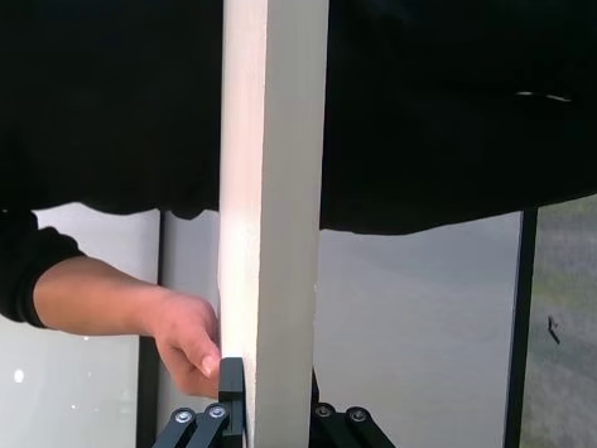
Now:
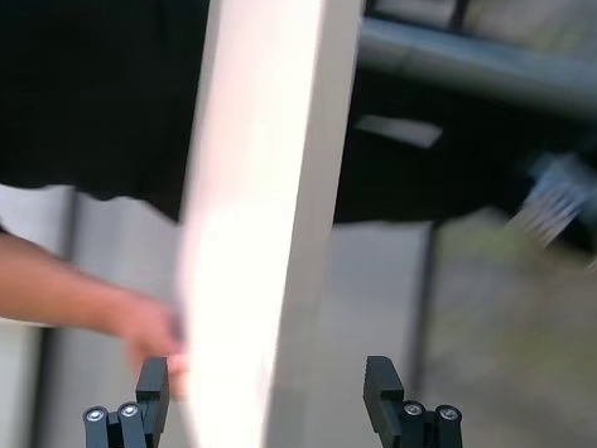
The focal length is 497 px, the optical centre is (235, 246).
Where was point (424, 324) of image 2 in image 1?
[527, 288]
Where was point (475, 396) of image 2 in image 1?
[588, 360]
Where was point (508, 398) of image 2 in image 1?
out of view
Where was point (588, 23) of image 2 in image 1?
out of view
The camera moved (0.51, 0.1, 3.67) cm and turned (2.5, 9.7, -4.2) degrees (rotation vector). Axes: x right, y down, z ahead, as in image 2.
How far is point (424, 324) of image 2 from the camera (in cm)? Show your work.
Same point in image 1: (527, 288)
Lens distortion: small
Without the rotation = (527, 288) rotated by (-2.5, -9.7, 4.2) degrees = (420, 323)
Shift in x = 420 - 424 = -4 px, too small to triangulate
Depth by eye ≈ 141.4 cm
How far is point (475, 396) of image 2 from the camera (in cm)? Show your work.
Same point in image 1: (588, 360)
Lens distortion: small
Without the rotation = (588, 360) rotated by (-2.5, -9.7, 4.2) degrees = (468, 392)
Shift in x = 468 - 475 = -7 px, too small to triangulate
Depth by eye ≈ 118.7 cm
